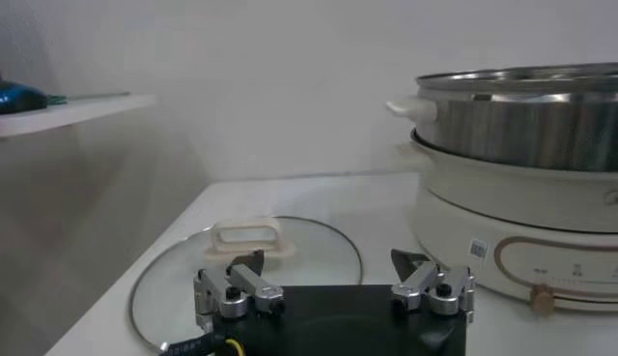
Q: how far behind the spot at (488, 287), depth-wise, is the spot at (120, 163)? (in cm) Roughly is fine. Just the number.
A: 41
